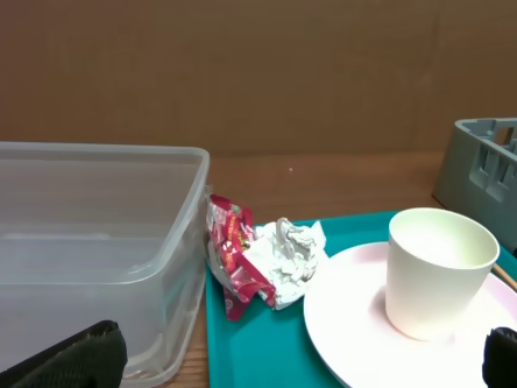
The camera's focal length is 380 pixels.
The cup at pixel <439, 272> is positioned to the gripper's right.
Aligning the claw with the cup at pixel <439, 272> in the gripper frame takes 9 centimeters right and 7 centimeters down.
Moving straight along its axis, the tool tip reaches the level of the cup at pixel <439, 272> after 13 centimeters.
